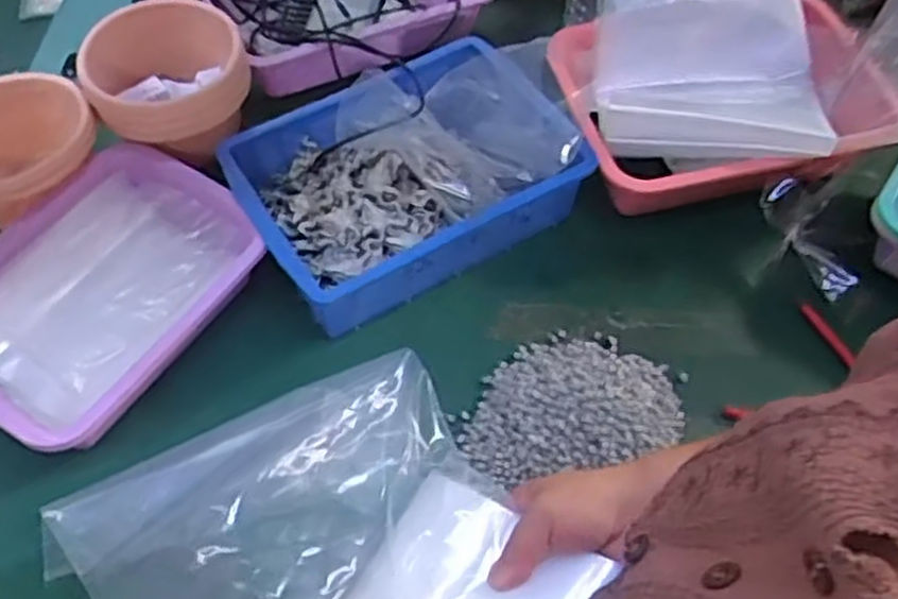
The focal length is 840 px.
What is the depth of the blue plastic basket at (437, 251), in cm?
79.6
